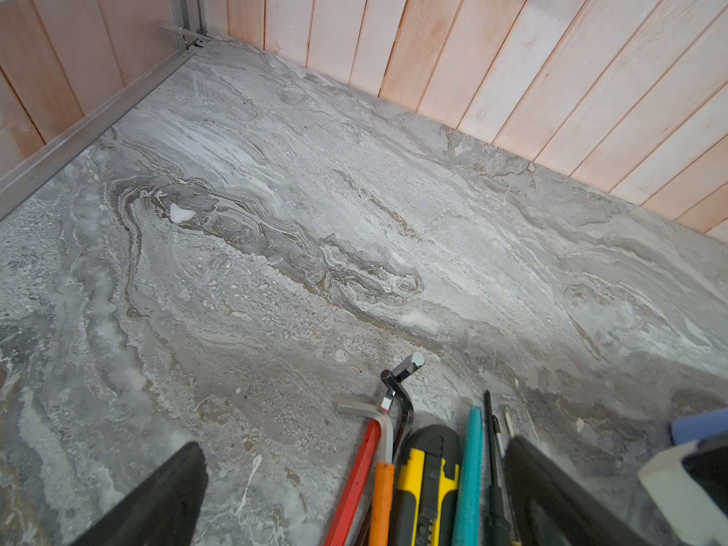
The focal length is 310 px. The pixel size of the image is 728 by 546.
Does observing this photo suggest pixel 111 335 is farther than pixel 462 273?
No

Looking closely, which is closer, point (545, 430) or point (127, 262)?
point (127, 262)

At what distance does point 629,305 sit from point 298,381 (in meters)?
0.40

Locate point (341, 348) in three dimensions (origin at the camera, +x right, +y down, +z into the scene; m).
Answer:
(-0.019, 0.057, 0.244)

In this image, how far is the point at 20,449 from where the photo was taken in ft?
0.53

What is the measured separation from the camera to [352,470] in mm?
198

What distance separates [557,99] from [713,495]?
486mm

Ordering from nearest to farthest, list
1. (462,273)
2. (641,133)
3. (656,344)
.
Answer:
(462,273), (656,344), (641,133)

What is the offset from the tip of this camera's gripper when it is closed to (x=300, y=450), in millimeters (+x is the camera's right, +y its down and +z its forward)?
(-39, 57, 107)

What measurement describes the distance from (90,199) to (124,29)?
0.842 feet

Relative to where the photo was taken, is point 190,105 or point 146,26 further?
point 146,26

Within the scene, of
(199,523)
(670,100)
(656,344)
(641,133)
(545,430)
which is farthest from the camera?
(641,133)

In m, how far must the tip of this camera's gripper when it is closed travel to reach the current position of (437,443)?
0.14

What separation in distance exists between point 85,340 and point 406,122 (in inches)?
16.89

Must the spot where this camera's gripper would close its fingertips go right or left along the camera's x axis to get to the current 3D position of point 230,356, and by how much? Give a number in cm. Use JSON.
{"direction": "left", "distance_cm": 9.3}

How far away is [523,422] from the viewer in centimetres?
25.7

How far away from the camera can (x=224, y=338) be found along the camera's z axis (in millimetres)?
222

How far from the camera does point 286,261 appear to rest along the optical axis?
0.27 meters

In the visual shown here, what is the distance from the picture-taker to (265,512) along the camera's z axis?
0.18m

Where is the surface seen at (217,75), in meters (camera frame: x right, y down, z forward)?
(-0.185, -0.231, 0.385)

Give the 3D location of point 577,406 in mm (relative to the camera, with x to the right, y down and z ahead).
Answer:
(192, 113, 280)

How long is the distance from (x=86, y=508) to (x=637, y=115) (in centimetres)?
70.4

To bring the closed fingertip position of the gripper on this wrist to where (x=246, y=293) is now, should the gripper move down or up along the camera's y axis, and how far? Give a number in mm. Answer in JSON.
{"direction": "up", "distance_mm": 37}

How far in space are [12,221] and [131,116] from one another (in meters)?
0.15

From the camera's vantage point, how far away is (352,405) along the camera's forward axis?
0.22 metres

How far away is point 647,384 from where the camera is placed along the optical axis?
12.54 inches

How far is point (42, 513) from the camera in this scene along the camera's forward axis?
15.0 cm
